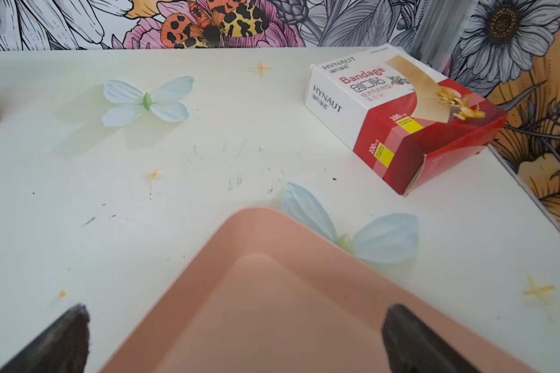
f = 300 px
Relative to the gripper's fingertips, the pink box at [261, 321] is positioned 0.01 m right, 0.08 m down and 0.05 m forward.
